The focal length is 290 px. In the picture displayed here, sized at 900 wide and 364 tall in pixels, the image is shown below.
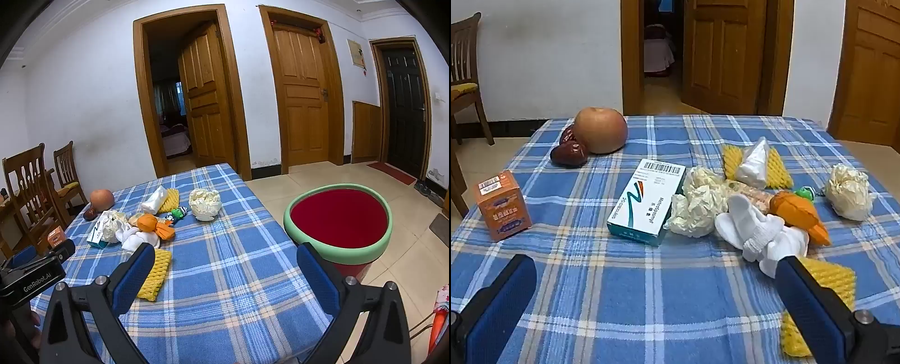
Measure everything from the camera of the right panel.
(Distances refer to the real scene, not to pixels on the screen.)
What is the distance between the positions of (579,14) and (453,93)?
34.49 inches

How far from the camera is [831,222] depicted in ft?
0.910

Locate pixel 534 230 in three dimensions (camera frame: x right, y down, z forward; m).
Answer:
(-0.138, 0.049, 0.253)

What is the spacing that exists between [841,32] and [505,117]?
7.436 ft

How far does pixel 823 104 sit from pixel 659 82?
198.1 centimetres

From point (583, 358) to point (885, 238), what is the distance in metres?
0.316

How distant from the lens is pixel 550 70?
1.523 metres

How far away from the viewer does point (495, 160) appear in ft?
4.935

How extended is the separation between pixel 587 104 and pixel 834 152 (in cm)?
153.4

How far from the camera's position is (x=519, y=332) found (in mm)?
161

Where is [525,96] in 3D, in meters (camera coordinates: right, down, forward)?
(-0.963, -0.557, 1.605)

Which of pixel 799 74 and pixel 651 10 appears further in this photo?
pixel 651 10

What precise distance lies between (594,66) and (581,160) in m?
1.387

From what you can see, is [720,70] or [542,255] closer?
[542,255]

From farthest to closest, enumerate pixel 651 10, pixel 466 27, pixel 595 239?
pixel 651 10, pixel 466 27, pixel 595 239

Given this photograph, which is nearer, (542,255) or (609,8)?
(542,255)

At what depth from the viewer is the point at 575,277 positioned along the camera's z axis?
212mm

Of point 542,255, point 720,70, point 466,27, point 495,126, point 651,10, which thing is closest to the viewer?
point 542,255

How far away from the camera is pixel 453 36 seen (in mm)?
1264

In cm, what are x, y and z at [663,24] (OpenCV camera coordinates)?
(-14.7, -222.0, 356.8)

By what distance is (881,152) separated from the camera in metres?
1.815

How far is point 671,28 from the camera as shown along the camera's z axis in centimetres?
358.4

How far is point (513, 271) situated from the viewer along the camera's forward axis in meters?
0.085
